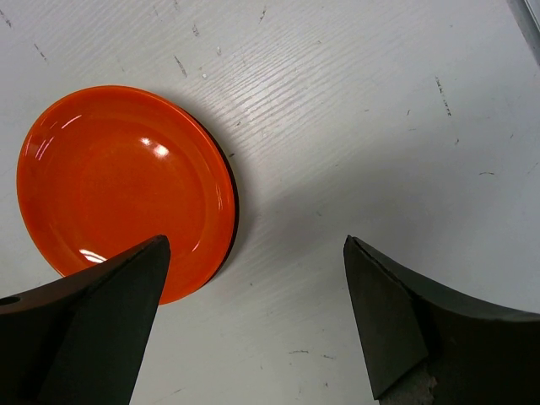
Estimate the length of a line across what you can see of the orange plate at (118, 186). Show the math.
True span ≈ 15.2 cm
Opposite edges: (19, 159), (237, 221)
Apparent span = √((237 - 19)² + (221 - 159)²) = 227 px
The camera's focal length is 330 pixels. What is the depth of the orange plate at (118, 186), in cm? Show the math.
Depth = focal length × true span / apparent span = 330 × 15.2 / 227 = 22.1 cm
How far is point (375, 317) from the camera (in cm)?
10.9
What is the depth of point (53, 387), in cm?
7.3
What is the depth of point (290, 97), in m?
0.219
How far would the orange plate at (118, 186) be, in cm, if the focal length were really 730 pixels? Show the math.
Depth = focal length × true span / apparent span = 730 × 15.2 / 227 = 48.9 cm
